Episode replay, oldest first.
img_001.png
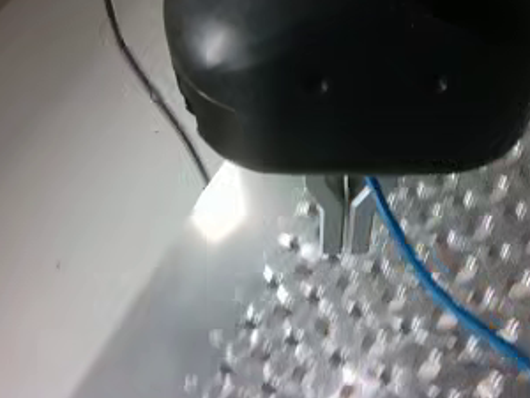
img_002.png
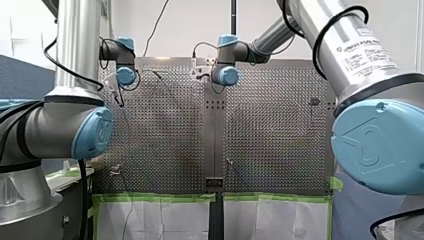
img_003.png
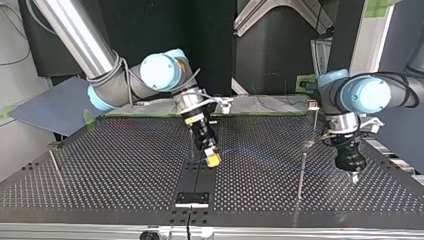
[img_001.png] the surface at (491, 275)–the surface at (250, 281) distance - 9.7cm
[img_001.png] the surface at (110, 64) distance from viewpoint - 170.5cm
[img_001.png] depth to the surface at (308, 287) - 21.6cm
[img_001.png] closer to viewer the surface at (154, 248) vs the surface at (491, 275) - the surface at (491, 275)
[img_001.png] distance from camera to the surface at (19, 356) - 115.2cm
